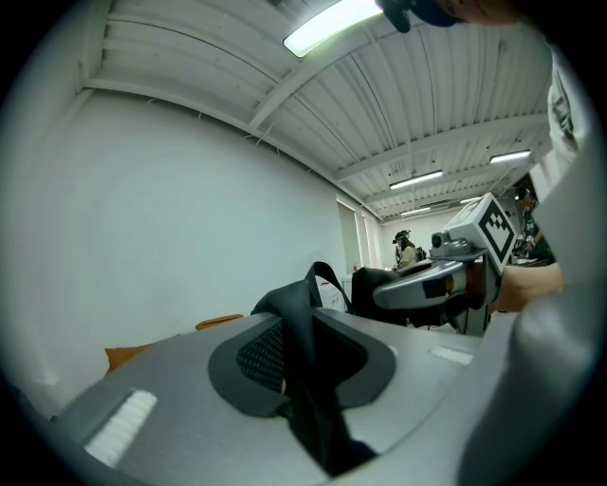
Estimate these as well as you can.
- Is the spot at (282, 284) in excess of 370 centimeters from the lens?
= no
- how far away is the spot at (238, 274) from the spot at (253, 265)
Report lengths in cm. Number only.
= 18
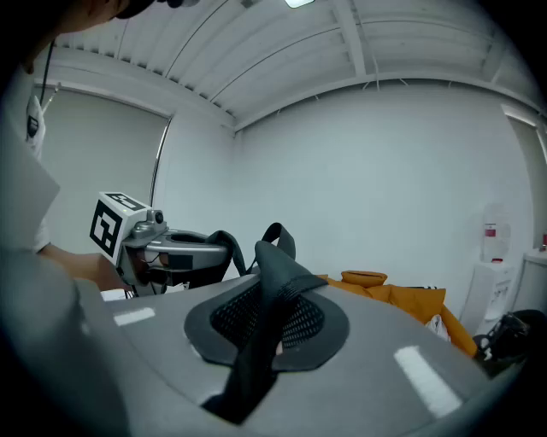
- Is the spot at (315, 138) in excess of 82 centimeters from the lens?
= yes
- how far away is the spot at (338, 244) from the spot at (315, 138)
Report lengths in cm. Number only.
= 117
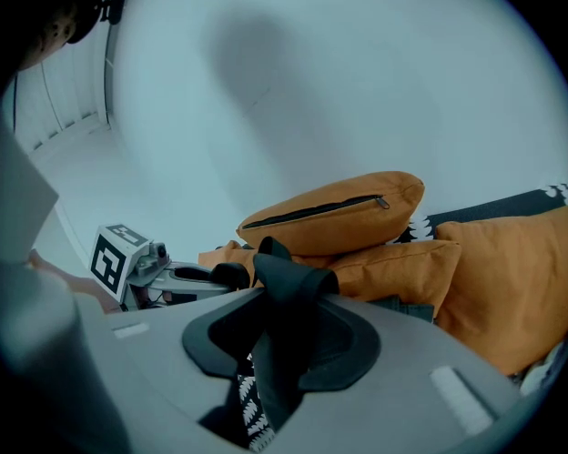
- Is the spot at (322, 180) in excess of 40 centimeters from the lens?
= no
- how far away is the spot at (407, 206) from the spot at (322, 180)
Report lengths in cm. Number only.
= 20
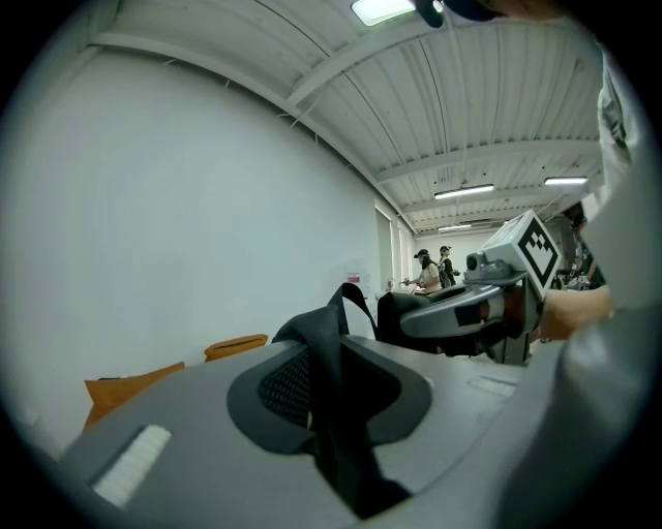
- Is the spot at (369, 165) in excess of 120 centimeters from the lens?
= yes
- how far away is the spot at (321, 210) from the spot at (391, 150)
Report lengths in cm. Number only.
= 157
